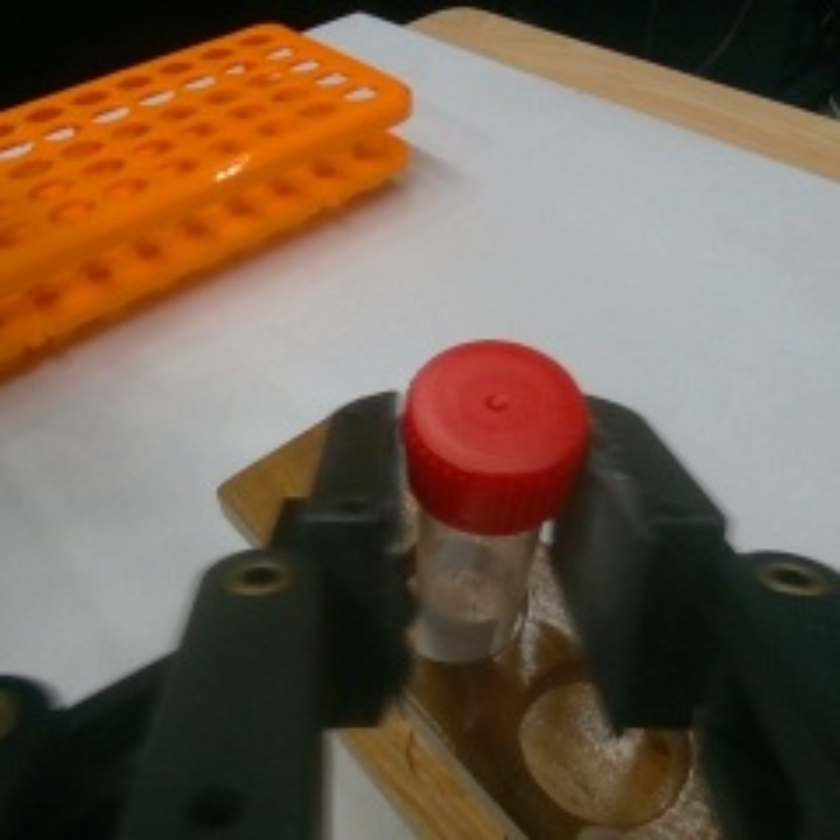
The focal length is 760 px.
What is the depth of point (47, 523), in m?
0.243
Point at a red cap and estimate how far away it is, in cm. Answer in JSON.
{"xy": [495, 421], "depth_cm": 7.4}
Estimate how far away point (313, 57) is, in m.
0.366
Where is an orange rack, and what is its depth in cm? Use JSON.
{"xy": [64, 204], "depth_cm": 28.6}
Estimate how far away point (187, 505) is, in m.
0.244
